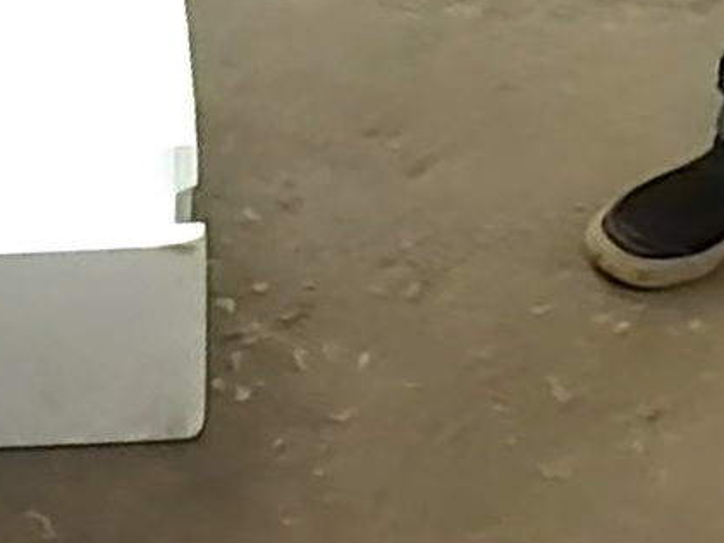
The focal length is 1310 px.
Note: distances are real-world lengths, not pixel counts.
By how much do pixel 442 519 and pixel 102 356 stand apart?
29.6 centimetres

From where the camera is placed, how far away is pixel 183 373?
103.4 centimetres

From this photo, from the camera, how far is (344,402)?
3.682 feet

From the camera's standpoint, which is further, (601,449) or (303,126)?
(303,126)

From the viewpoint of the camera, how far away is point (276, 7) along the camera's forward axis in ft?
5.370

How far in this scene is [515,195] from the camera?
4.488ft

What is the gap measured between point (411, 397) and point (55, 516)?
0.320 metres

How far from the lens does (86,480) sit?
3.419ft

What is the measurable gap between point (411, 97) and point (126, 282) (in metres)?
0.645

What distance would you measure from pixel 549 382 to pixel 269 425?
0.814ft

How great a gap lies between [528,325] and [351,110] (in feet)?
1.321

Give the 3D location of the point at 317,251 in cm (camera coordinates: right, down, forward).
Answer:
(-4.5, -1.9, 128.6)

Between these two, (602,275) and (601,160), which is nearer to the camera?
(602,275)

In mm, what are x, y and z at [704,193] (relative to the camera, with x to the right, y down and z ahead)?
(322, -74, 1331)

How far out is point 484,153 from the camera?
1434mm

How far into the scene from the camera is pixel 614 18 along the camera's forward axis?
64.30 inches

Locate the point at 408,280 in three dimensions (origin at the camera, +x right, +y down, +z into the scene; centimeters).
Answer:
(4.1, 1.0, 126.0)

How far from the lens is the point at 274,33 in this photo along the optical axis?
160.7cm

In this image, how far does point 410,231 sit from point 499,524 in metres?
0.371

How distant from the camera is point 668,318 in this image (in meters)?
1.226

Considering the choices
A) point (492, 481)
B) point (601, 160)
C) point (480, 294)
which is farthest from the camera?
point (601, 160)

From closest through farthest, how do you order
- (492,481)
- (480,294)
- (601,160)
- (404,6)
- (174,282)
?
(174,282) < (492,481) < (480,294) < (601,160) < (404,6)

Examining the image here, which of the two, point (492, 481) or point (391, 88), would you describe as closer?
point (492, 481)
